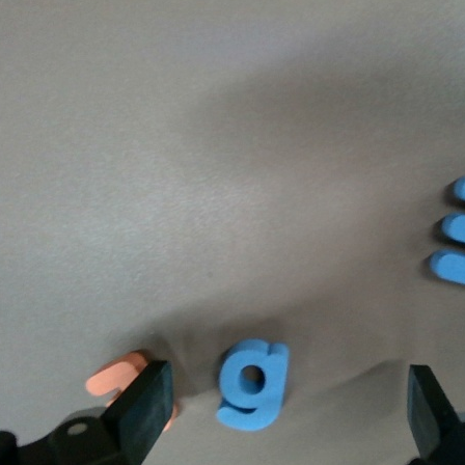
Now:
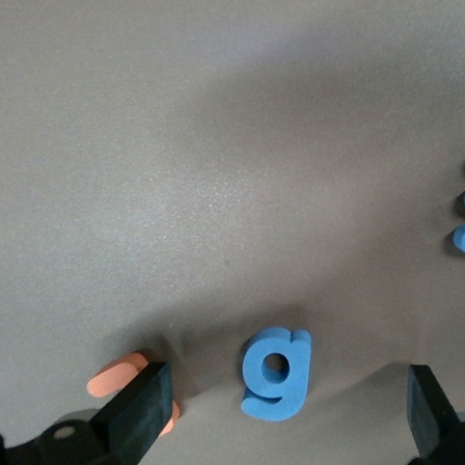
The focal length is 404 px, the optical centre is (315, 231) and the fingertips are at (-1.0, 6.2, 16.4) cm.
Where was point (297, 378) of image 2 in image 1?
[273, 390]
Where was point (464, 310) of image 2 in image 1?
[438, 332]
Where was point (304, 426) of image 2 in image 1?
[283, 431]
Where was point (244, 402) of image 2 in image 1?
[219, 411]
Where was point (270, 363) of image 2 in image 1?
[247, 375]
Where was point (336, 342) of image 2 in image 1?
[314, 355]
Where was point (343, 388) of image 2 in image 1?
[318, 400]
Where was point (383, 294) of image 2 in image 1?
[360, 312]
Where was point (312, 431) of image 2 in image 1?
[292, 435]
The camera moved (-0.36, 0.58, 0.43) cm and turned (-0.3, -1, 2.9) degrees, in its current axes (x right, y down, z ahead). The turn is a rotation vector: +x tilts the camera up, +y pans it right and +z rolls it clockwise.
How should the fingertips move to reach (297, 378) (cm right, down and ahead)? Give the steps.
In image 1: (273, 390)
Lens distortion: small
Corrected for the turn = (273, 390) rotated by (0.3, 1, -2.9) degrees = (288, 389)
Disparity in y = 389 - 378 = 11 px
Pixels from centre = 389 - 231 = 158 px
Depth = (focal length * move down - pixels from centre * move ahead) / disparity = (404 * 0.58 - 158 * 0.43) / 11 = (234.32 - 67.94) / 11 = 166.38 / 11 = 15.1 cm
Right of the camera = (x - centre x) * depth / focal length = (297 - 315) * 15.1 / 404 = -0.7 cm
Down from the camera = (y - centre y) * depth / focal length = (378 - 231) * 15.1 / 404 = 5.5 cm
From the fingertips = (right, down, depth) - fingertips = (-0.7, 5.5, 15.1) - (-1.0, 6.2, 16.4) = (0.3, -0.7, -1.3) cm
Would closing now pinch that exact spot? yes
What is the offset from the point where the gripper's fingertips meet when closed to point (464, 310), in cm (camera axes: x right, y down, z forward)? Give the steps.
In image 1: (438, 332)
Lens distortion: small
Corrected for the turn = (438, 332) rotated by (0.3, 1, -2.9) degrees = (451, 324)
Disparity in y = 324 - 310 = 14 px
Pixels from centre = 324 - 231 = 93 px
Depth = (focal length * move down - pixels from centre * move ahead) / disparity = (404 * 0.58 - 93 * 0.43) / 14 = (234.32 - 39.99) / 14 = 194.33 / 14 = 13.9 cm
Right of the camera = (x - centre x) * depth / focal length = (464 - 315) * 13.9 / 404 = 5.1 cm
Down from the camera = (y - centre y) * depth / focal length = (310 - 231) * 13.9 / 404 = 2.7 cm
From the fingertips = (right, down, depth) - fingertips = (5.1, 2.7, 13.9) - (-1.0, 6.2, 16.4) = (6.1, -3.5, -2.5) cm
Would closing now pinch that exact spot? no
